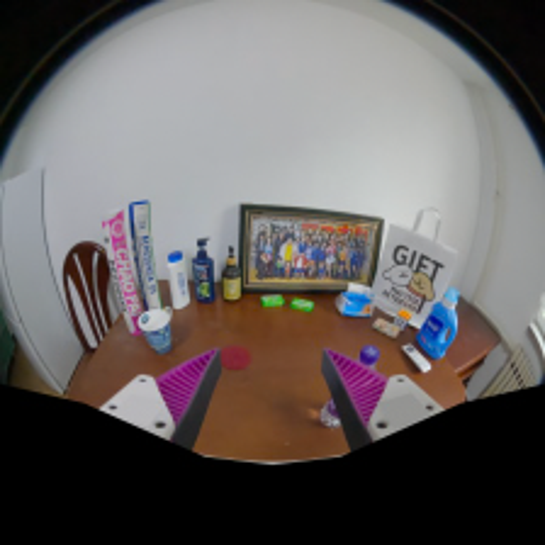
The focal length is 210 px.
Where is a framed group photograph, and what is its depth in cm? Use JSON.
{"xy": [310, 246], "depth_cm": 84.0}
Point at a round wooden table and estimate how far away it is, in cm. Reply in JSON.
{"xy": [263, 354], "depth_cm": 57.2}
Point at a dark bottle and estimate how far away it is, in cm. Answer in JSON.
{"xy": [232, 273], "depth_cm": 74.0}
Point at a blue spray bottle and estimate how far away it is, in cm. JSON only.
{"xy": [203, 271], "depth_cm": 70.4}
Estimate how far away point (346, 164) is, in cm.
77.0
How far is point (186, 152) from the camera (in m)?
0.673
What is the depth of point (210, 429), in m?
0.342
